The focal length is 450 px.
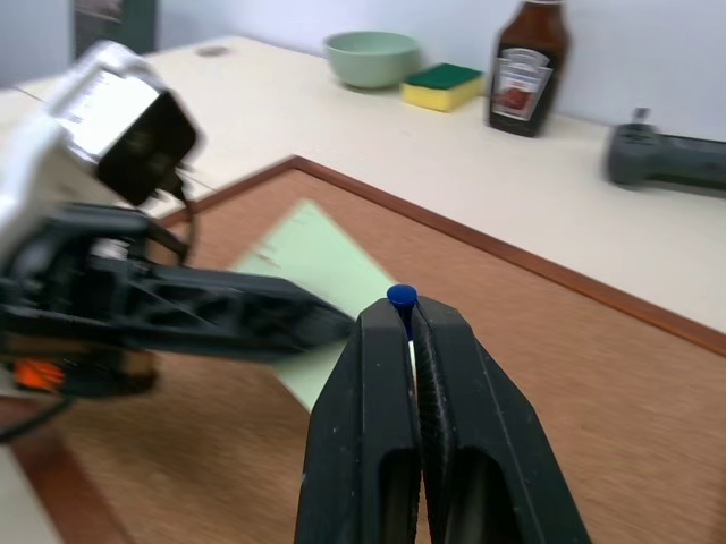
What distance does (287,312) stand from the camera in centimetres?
14.2

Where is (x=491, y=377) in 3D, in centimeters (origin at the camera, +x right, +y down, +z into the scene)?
(2.1, 1.6, 7.0)

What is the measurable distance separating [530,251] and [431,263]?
83 mm

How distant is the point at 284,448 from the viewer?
203mm

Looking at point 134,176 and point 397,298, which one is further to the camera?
point 134,176

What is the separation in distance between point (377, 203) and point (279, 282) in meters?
0.234

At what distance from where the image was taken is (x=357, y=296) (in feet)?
0.486

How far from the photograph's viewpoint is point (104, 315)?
14.1cm

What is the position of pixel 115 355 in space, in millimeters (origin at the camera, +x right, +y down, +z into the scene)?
(-85, 29, 156)

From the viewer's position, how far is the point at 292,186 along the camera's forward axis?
39.1 centimetres

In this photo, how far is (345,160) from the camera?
451 mm

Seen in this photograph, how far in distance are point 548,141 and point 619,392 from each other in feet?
1.143

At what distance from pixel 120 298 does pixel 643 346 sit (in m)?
0.262

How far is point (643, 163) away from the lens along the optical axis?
398mm

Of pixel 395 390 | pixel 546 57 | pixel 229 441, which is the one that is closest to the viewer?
pixel 395 390

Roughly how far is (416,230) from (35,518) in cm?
27.1

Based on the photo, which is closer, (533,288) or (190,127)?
(190,127)

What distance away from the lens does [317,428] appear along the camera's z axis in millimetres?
64

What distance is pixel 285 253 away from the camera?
0.158 metres

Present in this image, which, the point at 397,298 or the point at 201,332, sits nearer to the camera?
the point at 397,298

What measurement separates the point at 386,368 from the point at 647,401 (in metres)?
0.212

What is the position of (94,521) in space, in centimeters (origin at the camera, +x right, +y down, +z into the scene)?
(-10.6, 10.1, 17.9)

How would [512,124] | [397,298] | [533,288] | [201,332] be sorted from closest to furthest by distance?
[397,298], [201,332], [533,288], [512,124]
